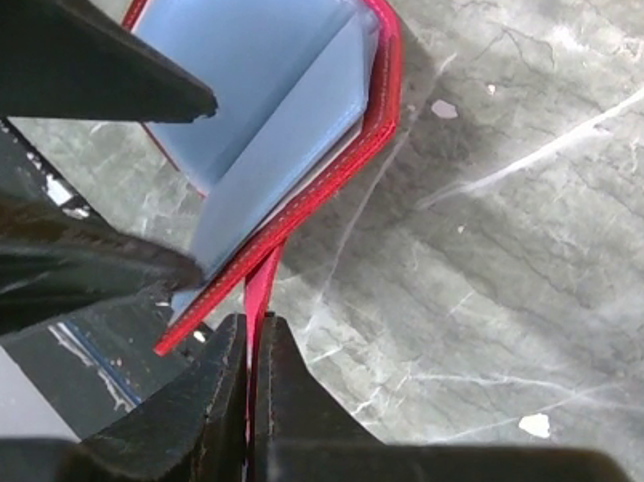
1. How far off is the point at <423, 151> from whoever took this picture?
The depth is 205 mm.
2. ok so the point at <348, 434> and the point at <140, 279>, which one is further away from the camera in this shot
The point at <140, 279> is farther.
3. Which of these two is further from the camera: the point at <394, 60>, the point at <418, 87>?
I think the point at <418, 87>.
